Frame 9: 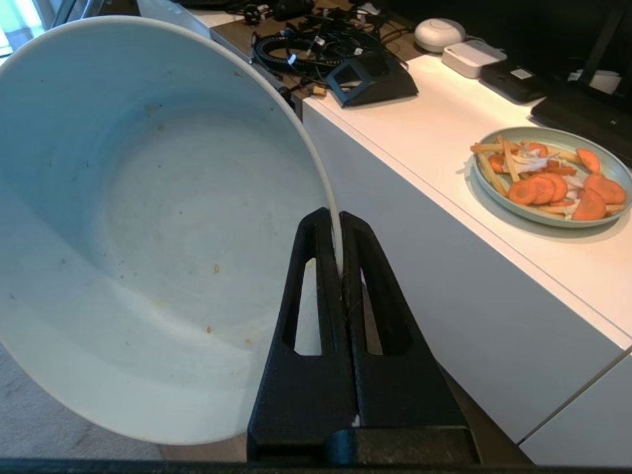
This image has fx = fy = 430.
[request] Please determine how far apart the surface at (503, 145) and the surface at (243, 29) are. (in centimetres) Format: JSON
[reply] {"value_cm": 64.1}
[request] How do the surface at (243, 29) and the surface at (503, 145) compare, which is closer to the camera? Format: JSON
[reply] {"value": "surface at (503, 145)"}
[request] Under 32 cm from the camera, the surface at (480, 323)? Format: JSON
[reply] {"value": false}
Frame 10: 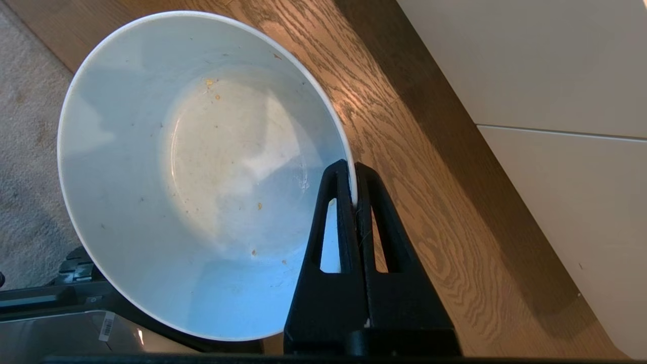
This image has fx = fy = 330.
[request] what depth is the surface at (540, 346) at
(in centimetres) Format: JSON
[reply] {"value_cm": 80.7}
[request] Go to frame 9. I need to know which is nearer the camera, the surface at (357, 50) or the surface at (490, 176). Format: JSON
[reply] {"value": "surface at (490, 176)"}
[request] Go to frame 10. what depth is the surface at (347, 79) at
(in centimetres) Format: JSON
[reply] {"value_cm": 60.3}
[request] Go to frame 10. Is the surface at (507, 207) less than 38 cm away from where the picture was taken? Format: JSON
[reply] {"value": false}
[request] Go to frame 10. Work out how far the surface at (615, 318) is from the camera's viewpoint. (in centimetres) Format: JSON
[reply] {"value_cm": 56.8}
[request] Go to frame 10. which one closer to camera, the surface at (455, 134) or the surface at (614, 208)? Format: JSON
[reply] {"value": "surface at (614, 208)"}
